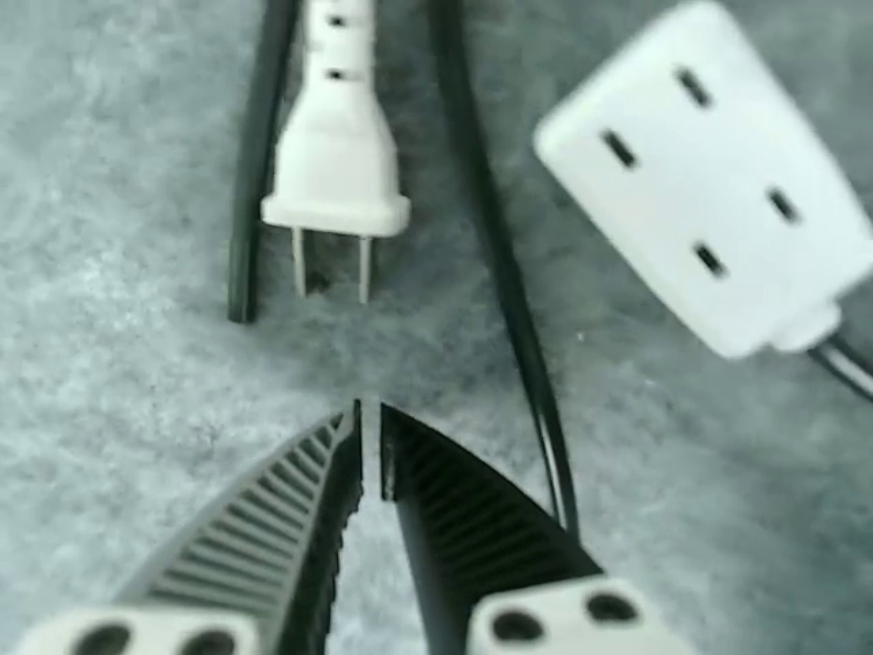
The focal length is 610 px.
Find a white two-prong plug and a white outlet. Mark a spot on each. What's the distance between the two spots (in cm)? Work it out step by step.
White two-prong plug: pixel (333, 169), depth ≈ 10.0 cm
White outlet: pixel (711, 179), depth ≈ 8.7 cm
Difference in the image plane ≈ 5.5 cm
Depth difference = 10.0 − 8.7 = 1.3 cm
Straight-line distance = √(difference in the image plane² + depth difference²) = √(5.5² + 1.3²) = 5.7 cm
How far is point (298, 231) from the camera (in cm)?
10.7
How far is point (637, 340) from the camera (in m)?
0.116
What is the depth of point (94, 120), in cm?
11.3
